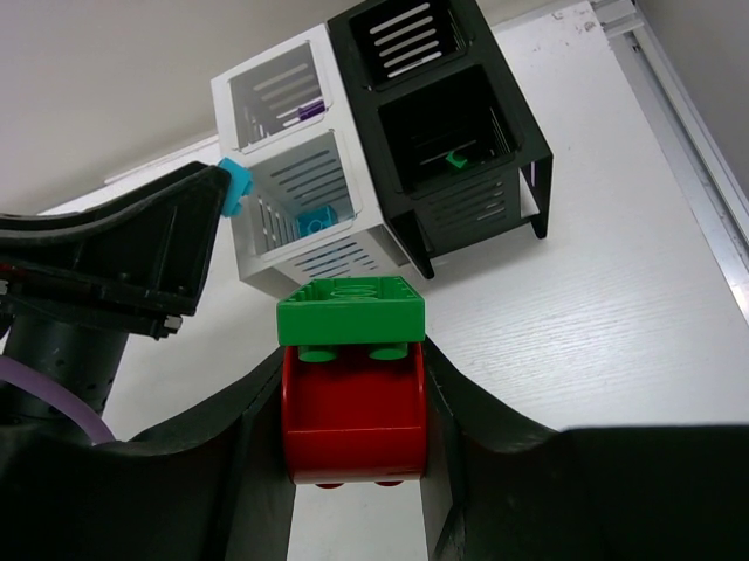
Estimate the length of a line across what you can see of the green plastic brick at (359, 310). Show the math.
True size ~ 3.2 cm
Edges: (276, 313), (424, 308)
Size in pixels = sqrt((424 - 276)**2 + (313 - 308)**2) = 148 px
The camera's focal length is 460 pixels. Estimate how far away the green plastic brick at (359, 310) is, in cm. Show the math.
Depth = focal length * true size / size in pixels = 460 * 3.2 / 148 = 9.9 cm
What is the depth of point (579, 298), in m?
0.37
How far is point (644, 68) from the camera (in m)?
0.43
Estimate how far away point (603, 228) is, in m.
0.38
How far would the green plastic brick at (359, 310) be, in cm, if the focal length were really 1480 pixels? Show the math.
Depth = focal length * true size / size in pixels = 1480 * 3.2 / 148 = 32.0 cm
